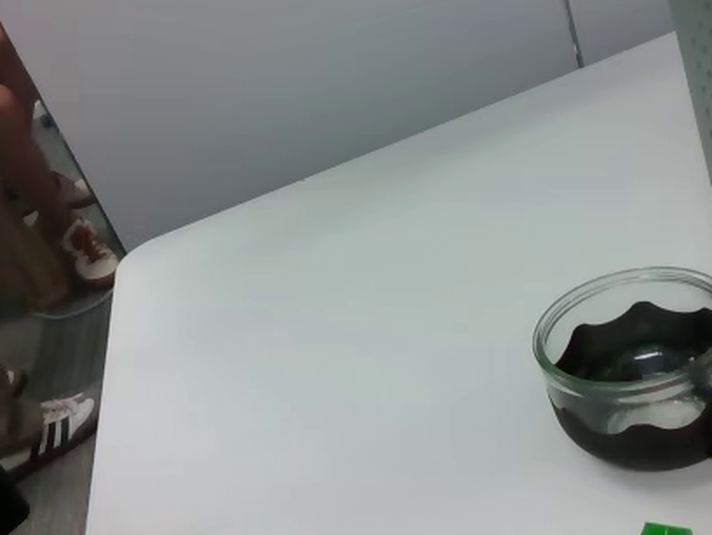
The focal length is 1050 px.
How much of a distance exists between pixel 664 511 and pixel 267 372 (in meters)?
0.230

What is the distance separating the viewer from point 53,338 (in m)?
2.260

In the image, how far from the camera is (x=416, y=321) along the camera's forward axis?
537 mm

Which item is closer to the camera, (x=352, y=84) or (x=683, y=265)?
(x=683, y=265)

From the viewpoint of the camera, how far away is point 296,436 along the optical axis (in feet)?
1.616

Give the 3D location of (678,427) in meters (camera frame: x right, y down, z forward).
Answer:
(0.116, 0.058, 0.381)

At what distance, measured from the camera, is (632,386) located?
375mm

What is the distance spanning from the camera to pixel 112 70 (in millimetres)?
845

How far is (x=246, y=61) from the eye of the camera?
841 mm

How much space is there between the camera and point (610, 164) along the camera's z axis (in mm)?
599

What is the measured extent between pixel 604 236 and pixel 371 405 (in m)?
0.153

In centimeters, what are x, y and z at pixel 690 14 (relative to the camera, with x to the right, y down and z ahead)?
(12.1, -9.2, 38.5)

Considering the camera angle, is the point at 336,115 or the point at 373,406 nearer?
the point at 373,406

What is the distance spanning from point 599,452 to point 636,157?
0.240m

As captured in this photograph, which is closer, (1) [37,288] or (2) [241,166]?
(2) [241,166]

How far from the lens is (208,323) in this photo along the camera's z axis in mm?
609

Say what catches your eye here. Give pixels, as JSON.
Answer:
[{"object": "teacup", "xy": [648, 370]}]

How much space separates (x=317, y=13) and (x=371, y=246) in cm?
27.8
